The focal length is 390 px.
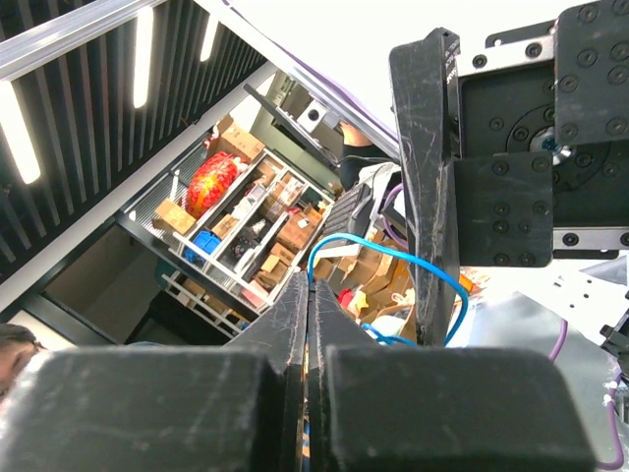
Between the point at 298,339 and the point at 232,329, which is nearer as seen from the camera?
the point at 298,339

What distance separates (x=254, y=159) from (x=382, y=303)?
2.184m

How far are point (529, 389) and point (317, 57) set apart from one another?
78.0 centimetres

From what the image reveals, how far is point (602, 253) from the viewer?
163 millimetres

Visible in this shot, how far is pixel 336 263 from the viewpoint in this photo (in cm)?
397.8

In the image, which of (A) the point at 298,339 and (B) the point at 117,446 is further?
(A) the point at 298,339

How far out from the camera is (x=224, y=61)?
14.038 feet

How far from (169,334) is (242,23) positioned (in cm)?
394.4

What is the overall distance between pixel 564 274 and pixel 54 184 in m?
3.481

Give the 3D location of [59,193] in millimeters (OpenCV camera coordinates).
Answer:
(-2102, -348, 3122)

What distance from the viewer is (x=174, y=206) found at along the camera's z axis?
3.644 meters

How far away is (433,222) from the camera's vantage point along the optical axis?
0.427 ft

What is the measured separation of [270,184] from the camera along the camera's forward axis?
4.223 metres

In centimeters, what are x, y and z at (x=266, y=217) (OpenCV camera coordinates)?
(-53.6, -19.5, 420.8)

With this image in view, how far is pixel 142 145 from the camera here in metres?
3.892

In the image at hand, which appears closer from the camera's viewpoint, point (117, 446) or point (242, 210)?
point (117, 446)

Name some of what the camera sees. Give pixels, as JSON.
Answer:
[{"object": "blue cable", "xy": [402, 256]}]

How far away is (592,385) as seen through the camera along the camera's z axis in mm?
547
